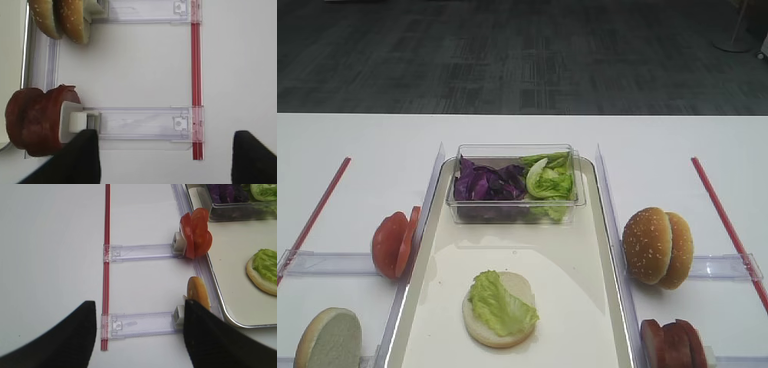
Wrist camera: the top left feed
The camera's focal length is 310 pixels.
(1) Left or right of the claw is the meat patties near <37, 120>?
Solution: I'd say left.
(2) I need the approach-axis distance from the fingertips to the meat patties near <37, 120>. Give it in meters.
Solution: 0.151 m more.
